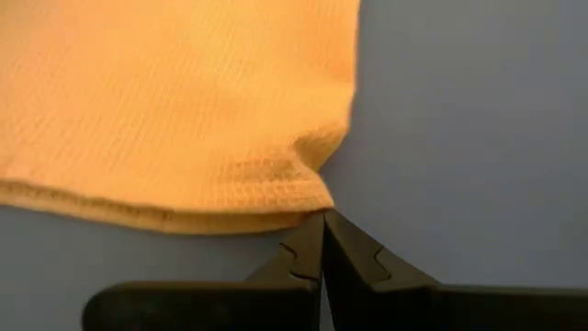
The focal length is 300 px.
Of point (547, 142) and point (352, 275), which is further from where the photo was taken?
point (547, 142)

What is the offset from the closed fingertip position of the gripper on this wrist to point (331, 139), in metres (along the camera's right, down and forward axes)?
(0.005, -0.030, 0.020)

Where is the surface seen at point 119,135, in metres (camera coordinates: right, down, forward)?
(-0.075, -0.013, 0.127)

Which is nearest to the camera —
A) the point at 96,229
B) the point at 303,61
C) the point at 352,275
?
the point at 352,275

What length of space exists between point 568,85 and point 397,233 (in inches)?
5.29

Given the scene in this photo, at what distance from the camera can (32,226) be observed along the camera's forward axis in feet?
0.373

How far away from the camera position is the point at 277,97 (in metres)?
0.138

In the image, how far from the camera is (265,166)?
0.120 m

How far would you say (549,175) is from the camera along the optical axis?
142mm

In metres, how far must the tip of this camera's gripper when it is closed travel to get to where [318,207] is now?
0.008

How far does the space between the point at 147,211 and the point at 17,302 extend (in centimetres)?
5.1

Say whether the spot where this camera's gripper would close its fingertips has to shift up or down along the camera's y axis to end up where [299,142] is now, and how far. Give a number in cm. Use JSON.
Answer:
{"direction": "up", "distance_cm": 2.9}

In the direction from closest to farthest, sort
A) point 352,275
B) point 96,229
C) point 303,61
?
point 352,275 → point 96,229 → point 303,61

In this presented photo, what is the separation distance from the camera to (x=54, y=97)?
0.426 feet

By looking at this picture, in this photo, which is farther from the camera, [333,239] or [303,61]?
[303,61]

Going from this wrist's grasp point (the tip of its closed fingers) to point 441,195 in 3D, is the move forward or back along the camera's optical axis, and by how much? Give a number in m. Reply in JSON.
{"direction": "forward", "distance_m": 0.024}

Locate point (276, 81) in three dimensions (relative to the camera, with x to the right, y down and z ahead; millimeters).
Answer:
(-9, -41, 143)

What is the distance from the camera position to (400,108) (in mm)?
148

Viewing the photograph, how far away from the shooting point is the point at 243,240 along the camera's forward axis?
0.396ft

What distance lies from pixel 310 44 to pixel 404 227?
0.325 ft

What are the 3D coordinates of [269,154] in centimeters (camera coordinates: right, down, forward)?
(-1.0, -0.5, 12.1)

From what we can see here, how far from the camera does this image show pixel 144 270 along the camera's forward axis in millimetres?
112

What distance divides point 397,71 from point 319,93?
0.048 meters

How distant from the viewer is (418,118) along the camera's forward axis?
0.147 m

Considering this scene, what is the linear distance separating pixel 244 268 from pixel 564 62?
206 mm

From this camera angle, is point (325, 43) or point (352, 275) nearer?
point (352, 275)

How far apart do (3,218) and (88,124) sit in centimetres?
4.7
